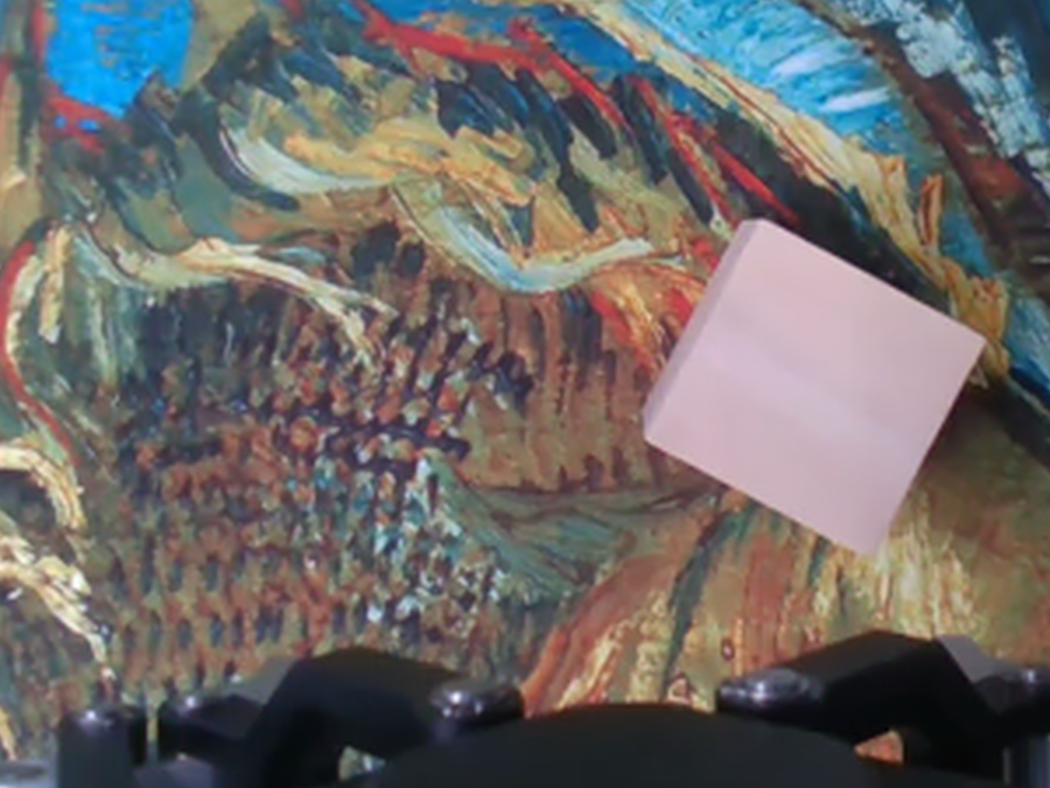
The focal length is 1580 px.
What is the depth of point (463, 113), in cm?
41.6
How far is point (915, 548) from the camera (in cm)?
41.8
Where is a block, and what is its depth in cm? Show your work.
Pixel: (820, 365)
Opposite edges: (691, 324), (927, 447)
Apparent size = sqrt((927 - 691)**2 + (447 - 324)**2) = 266 px
Real size ~ 6.1 cm
Depth = focal length * real size / apparent size = 1580 * 6.1 / 266 = 36.2 cm
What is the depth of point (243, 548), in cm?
41.6
